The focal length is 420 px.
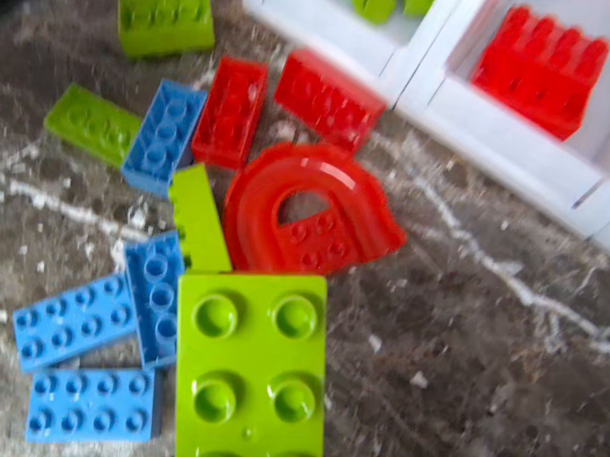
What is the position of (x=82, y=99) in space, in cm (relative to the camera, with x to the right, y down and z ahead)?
(-14.9, -8.0, 26.3)

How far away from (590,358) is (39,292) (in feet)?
1.019

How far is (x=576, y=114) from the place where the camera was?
27.1 centimetres

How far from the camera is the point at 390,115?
0.293 metres

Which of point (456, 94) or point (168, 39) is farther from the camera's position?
point (168, 39)

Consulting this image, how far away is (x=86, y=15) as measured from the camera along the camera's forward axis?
30.2cm

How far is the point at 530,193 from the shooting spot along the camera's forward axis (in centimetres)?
24.7

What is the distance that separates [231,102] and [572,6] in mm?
250

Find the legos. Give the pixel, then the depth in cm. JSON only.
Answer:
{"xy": [251, 424], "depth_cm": 8.3}

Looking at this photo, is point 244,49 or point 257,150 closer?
point 257,150

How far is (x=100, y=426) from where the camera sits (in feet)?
0.634

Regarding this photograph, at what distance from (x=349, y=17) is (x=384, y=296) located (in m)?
0.156

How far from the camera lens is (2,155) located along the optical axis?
0.843 feet

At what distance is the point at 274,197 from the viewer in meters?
0.248

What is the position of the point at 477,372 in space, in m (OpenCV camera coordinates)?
(0.089, 0.073, 0.241)

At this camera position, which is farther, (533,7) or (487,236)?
(533,7)

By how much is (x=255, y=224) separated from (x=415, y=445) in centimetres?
13.7

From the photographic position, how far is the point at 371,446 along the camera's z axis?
0.222 m
